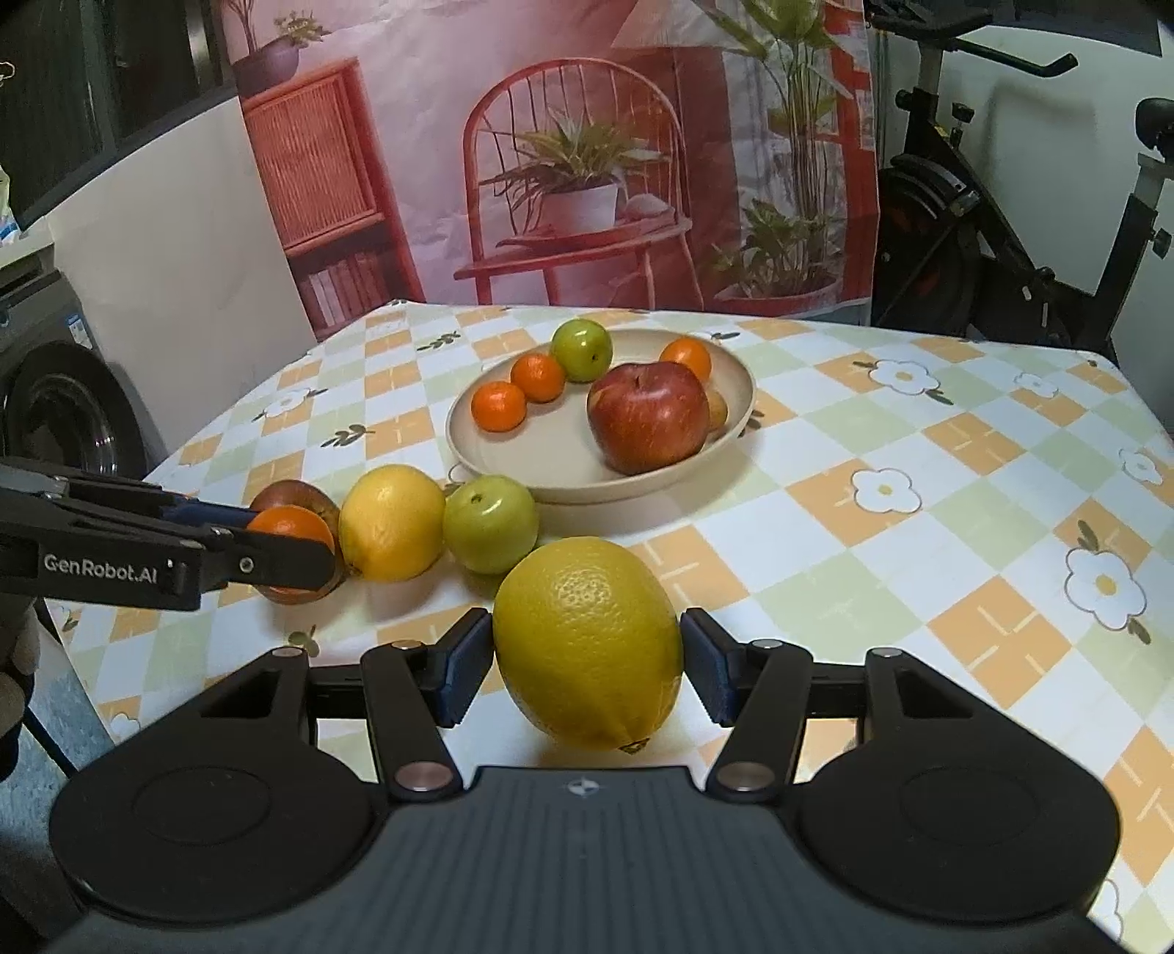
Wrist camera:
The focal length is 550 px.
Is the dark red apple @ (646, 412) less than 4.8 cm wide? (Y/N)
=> N
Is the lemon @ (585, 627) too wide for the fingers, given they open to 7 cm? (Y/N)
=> N
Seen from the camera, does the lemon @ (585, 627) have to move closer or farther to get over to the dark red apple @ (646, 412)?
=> Farther
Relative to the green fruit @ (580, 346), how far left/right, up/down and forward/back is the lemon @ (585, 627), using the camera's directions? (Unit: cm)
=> Right by 0.2 cm, down by 13.0 cm, back by 26.1 cm
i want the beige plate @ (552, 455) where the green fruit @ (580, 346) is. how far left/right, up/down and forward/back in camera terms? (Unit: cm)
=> Right by 1.7 cm, up by 8.0 cm, forward by 4.3 cm
